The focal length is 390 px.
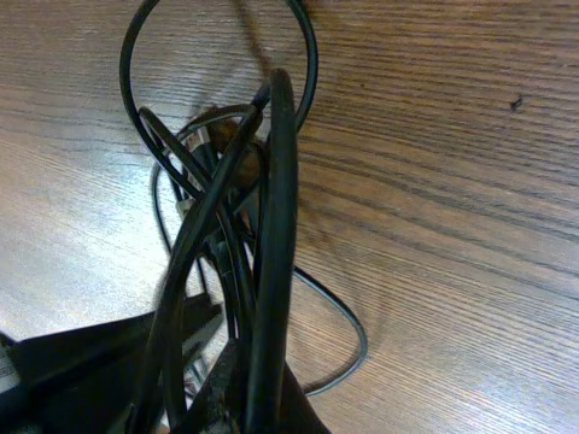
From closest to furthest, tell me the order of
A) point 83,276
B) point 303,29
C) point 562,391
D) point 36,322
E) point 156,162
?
point 303,29 < point 562,391 < point 156,162 < point 83,276 < point 36,322

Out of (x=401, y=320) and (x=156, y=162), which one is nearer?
(x=401, y=320)

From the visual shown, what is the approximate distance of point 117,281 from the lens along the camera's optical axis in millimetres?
268

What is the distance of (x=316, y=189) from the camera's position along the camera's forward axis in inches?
6.19

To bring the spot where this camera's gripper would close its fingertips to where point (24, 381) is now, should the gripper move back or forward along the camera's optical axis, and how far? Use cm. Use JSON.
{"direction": "forward", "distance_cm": 1.9}

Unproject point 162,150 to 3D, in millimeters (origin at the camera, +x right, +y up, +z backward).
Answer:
(-59, 31, -176)

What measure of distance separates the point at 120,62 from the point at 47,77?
0.061 meters

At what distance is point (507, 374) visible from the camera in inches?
6.31

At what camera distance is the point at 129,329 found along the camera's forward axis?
0.479ft

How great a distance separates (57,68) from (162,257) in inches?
4.57

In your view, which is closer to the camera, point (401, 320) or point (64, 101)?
point (401, 320)

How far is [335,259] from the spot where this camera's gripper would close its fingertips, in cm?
8.2

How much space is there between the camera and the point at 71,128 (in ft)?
0.683

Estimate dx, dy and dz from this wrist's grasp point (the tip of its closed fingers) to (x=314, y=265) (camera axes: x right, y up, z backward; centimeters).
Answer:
(1.9, 1.3, -8.3)

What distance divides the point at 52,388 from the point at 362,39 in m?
0.148

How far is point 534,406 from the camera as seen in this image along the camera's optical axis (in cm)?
16.2

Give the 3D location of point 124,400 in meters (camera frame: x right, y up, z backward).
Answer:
(-0.055, -0.062, -0.126)

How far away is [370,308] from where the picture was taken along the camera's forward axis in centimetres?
17.5

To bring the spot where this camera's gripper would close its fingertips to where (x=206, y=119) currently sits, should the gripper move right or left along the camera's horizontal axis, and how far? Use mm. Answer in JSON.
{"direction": "left", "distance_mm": 26}

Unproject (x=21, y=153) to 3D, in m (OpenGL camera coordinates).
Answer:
(-0.180, 0.042, -0.246)

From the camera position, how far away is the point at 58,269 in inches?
12.00

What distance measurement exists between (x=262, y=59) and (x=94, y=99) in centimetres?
10.1

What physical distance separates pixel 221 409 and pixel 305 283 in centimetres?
12.6

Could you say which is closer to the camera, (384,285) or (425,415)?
(384,285)

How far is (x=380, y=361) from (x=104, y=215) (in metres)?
0.179

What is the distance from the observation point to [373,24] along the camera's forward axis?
120 mm

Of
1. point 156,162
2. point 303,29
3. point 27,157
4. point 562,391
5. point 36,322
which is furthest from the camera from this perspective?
point 36,322
